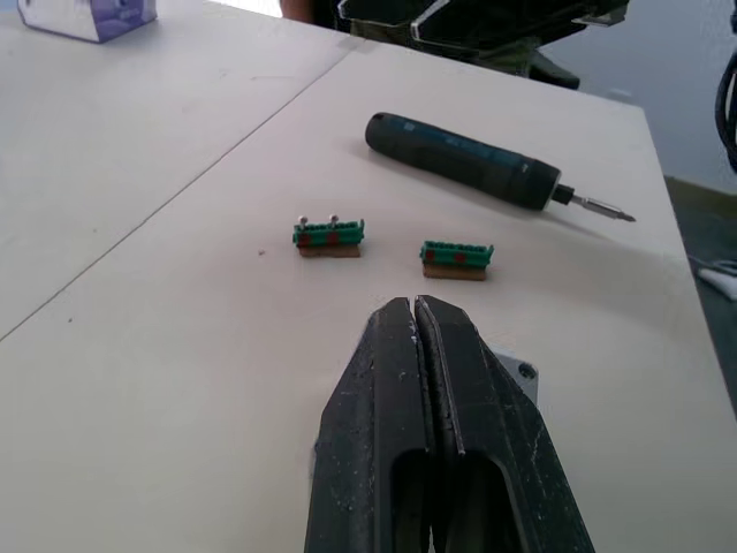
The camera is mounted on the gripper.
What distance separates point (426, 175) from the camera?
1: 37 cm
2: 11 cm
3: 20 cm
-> 1
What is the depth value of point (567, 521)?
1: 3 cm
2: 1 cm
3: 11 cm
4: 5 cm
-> 4
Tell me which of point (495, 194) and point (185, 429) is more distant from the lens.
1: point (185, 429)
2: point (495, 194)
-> 2
